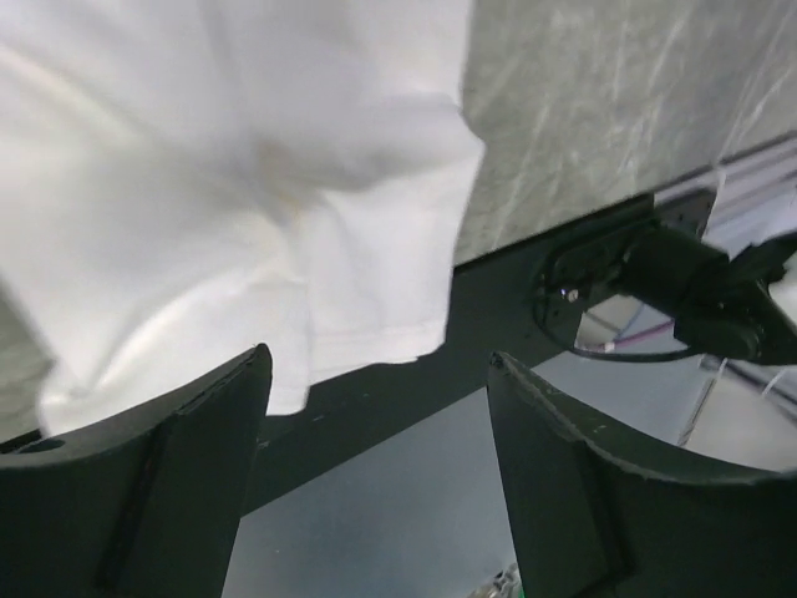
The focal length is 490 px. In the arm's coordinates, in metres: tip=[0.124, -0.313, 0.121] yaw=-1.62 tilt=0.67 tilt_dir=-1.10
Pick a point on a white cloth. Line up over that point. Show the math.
White cloth: at (233, 175)
Where the gripper would land: (252, 233)
Gap right in the picture ≈ -0.004 m
Gap up in the picture ≈ 0.029 m
Picture right, in the arm's axes = (cos(yaw), sin(yaw)) = (cos(-1.62), sin(-1.62)) = (-0.049, -0.999)
Picture up, in the arm's axes = (-sin(yaw), cos(yaw)) = (0.999, -0.049)
Move = gap right · picture right + gap up · picture up = -0.004 · (-0.049, -0.999) + 0.029 · (0.999, -0.049) = (0.029, 0.003) m
Target = tip + move = (0.124, -0.313) + (0.029, 0.003) = (0.153, -0.310) m
Length of the move = √(0.029² + 0.003²) = 0.029 m
Lined up before the move (within 0.02 m)? 0.029 ≥ 0.02, so no
